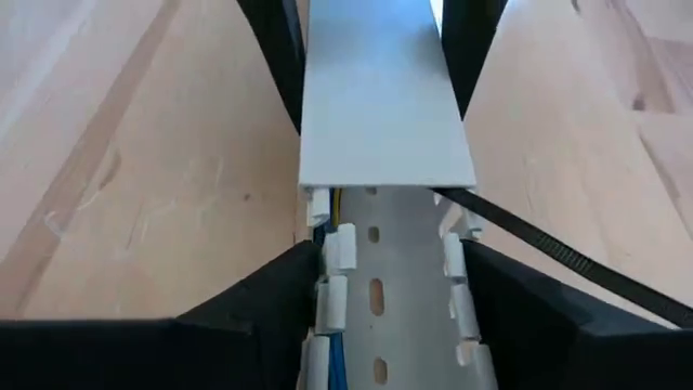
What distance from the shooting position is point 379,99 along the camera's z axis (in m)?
0.110

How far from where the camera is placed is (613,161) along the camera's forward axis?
178mm

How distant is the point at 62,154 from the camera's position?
0.147 metres

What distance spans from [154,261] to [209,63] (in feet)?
0.360

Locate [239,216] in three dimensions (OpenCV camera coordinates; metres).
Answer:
(-0.044, 0.007, 0.141)

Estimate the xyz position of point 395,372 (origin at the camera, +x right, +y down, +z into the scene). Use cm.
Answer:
(1.6, 5.9, 11.8)

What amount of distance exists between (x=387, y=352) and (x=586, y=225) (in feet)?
0.352

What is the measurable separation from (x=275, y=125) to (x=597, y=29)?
9.22 inches

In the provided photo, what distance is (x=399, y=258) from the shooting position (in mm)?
139

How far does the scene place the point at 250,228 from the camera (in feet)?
0.454

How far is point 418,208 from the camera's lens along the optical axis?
0.494 feet

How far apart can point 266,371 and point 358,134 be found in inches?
2.59

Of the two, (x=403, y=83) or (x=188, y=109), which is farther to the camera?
(x=188, y=109)

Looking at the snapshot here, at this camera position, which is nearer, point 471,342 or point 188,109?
point 471,342

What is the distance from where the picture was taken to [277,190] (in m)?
0.149

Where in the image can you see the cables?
(338, 200)

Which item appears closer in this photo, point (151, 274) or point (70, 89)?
point (151, 274)

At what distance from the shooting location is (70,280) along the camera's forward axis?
0.398ft
